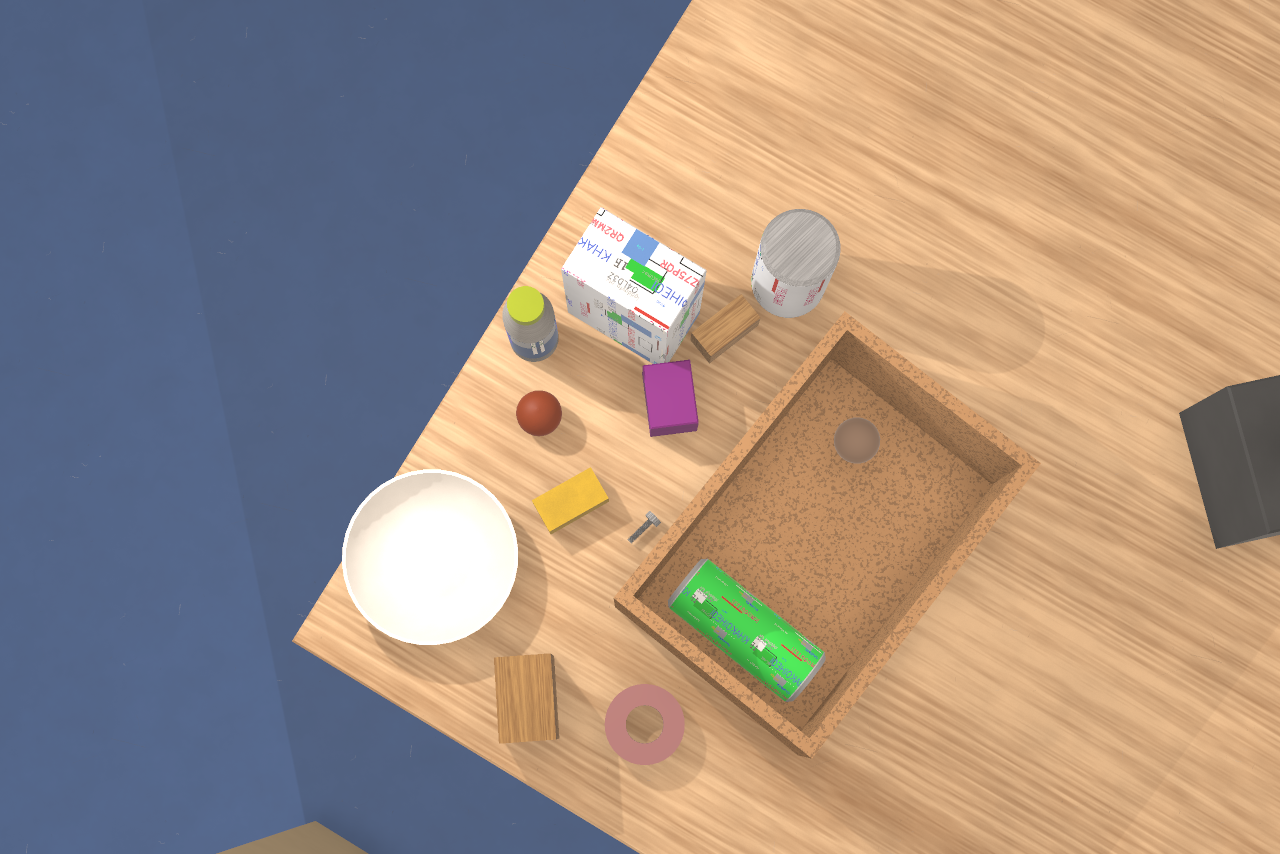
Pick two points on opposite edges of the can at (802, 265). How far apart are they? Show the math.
Actual span ≈ 6.3 cm
Edges: (758, 251), (831, 275)
Apparent span = sqrt((831 - 758)^2 + (275 - 251)^2) = 77 px
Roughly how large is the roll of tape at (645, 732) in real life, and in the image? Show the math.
Actual span ≈ 6.6 cm
Edges: (645, 684), (645, 764)
Apparent span = 764 - 684 = 80 px
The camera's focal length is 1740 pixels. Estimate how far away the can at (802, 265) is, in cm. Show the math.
Distance from the camera = focal length * actual span / apparent span = 1740 * 6.3 / 77 = 142.4 cm
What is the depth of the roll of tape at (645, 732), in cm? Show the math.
Distance from the camera = focal length * actual span / apparent span = 1740 * 6.6 / 80 = 143.6 cm
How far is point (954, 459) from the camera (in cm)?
152.1
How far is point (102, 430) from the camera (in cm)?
241.9
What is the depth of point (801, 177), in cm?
156.6
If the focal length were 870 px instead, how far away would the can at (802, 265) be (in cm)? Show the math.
Distance from the camera = focal length * actual span / apparent span = 870 * 6.3 / 77 = 71.2 cm
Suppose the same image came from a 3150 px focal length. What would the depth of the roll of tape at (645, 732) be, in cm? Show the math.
Distance from the camera = focal length * actual span / apparent span = 3150 * 6.6 / 80 = 259.9 cm
